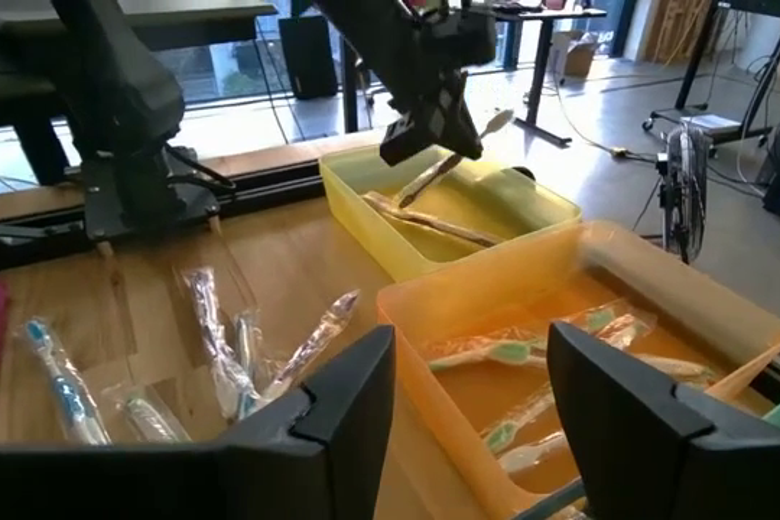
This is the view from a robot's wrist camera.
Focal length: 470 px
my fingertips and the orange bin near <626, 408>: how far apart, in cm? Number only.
4.2
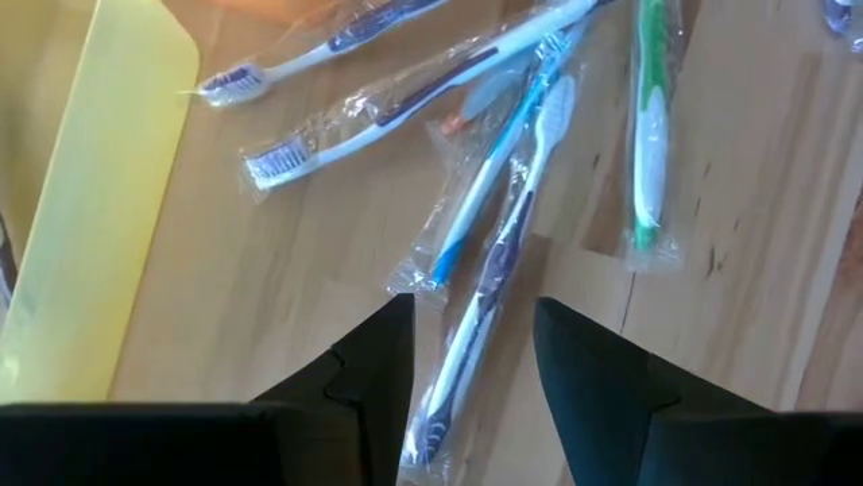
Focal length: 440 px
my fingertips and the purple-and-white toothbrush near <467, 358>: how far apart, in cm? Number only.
8.9
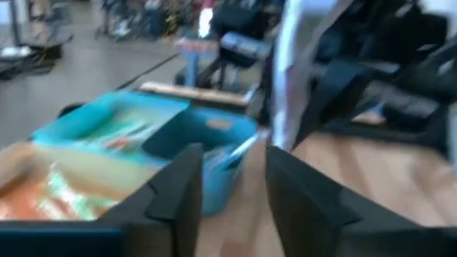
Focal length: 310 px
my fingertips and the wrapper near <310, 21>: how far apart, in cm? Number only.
6.1
